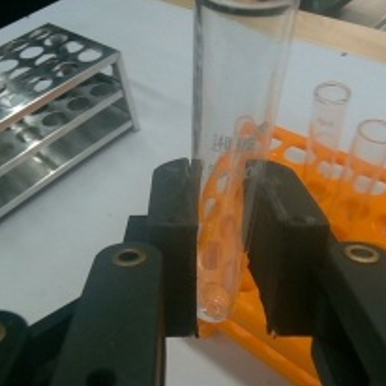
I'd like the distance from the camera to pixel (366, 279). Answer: Approximately 2.7 inches.
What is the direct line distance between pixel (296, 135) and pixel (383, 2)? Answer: Approximately 80.9 inches.
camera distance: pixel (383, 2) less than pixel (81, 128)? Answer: No.
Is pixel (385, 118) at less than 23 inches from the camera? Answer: Yes.
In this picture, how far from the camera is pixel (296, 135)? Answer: Approximately 10.2 inches.
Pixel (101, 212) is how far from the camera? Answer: Approximately 11.7 inches.
